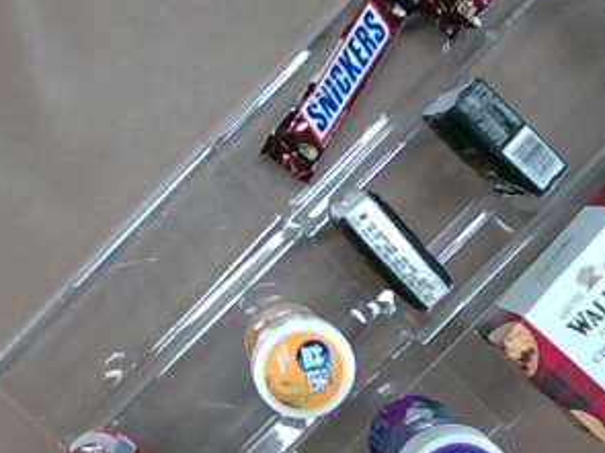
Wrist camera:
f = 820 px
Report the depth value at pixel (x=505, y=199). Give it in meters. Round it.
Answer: 0.58 m
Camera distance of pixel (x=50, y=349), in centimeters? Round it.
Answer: 55 cm
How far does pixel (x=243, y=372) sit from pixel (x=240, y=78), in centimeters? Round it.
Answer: 20 cm
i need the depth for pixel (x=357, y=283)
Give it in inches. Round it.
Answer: 22 in
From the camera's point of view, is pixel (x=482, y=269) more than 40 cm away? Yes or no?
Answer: yes
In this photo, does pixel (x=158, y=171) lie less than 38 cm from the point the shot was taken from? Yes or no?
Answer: no
